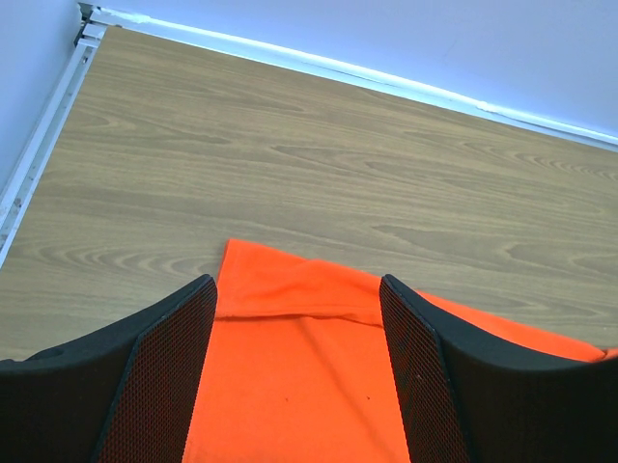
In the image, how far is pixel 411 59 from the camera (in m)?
0.564

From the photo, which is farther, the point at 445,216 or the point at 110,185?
the point at 445,216

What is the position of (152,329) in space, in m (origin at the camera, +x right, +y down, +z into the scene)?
(-0.039, 0.023, 0.092)

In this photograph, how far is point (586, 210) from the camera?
0.579 meters

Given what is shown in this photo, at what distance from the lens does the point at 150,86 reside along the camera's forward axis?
0.463 metres

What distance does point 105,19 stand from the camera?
0.504 m

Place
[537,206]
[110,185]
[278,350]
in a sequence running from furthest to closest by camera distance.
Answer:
[537,206] > [110,185] > [278,350]

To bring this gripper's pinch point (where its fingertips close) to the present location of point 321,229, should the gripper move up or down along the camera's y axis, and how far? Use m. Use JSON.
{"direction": "up", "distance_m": 0.025}

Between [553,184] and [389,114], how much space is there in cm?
28.3

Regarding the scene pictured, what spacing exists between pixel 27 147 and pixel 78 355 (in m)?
0.439

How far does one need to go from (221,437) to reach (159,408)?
0.263 m

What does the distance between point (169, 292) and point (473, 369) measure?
34.4 cm

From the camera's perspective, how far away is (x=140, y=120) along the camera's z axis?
43.8 centimetres

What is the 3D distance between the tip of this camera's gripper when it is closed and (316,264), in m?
0.252

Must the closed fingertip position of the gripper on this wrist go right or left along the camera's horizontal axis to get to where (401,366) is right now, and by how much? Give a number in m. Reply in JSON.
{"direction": "right", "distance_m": 0.034}

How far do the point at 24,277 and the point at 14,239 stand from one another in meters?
0.040

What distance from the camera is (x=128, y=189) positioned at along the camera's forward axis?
39.8 centimetres

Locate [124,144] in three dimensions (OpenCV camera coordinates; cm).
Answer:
(-21.0, -10.4, 42.0)

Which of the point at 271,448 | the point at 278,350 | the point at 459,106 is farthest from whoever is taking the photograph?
the point at 459,106

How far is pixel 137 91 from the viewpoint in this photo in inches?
17.91

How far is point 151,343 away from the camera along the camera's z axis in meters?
0.091

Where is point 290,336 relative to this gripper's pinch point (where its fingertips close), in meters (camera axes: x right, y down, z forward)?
(-0.016, 0.082, 0.226)

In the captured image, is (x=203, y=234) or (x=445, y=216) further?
(x=445, y=216)

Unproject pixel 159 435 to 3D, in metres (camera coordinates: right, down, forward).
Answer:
(-0.039, 0.051, 0.096)

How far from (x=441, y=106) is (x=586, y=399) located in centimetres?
62.0

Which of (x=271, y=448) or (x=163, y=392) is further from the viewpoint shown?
(x=271, y=448)

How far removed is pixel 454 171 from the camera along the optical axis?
0.539 m
